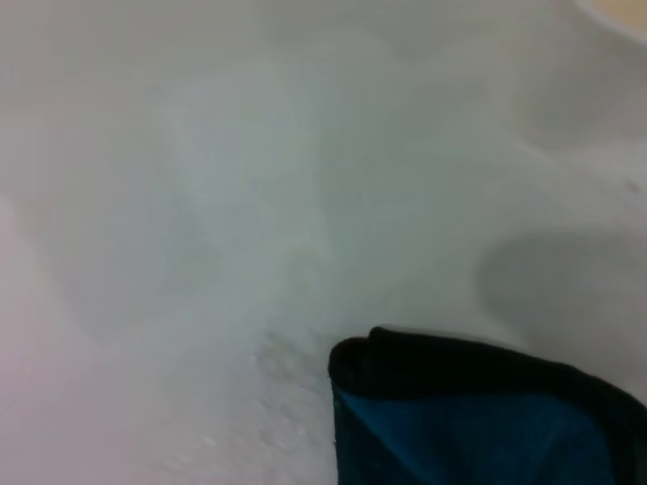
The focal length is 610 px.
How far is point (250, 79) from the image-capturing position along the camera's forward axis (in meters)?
0.25

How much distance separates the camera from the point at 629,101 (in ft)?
0.75

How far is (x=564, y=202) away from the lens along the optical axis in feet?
0.76

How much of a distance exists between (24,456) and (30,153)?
12.6cm

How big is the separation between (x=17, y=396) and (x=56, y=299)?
0.144 feet

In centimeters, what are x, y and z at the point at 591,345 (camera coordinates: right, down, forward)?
(9.7, 3.8, 22.9)

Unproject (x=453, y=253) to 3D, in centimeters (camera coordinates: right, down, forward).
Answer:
(4.8, 0.4, 23.7)

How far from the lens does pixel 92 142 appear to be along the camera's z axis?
0.26 m

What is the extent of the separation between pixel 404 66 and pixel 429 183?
0.05 metres

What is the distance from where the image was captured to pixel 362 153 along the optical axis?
243 millimetres

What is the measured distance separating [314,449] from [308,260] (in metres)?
0.07

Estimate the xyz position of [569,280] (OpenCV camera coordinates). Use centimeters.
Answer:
(9.0, 1.4, 23.1)

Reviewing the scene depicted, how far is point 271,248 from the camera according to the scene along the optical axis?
0.807ft

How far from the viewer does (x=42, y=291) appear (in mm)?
258

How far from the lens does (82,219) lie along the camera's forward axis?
0.844 ft

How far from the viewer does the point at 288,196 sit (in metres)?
0.25

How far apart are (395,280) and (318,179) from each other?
0.166 feet

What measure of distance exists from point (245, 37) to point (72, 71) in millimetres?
75
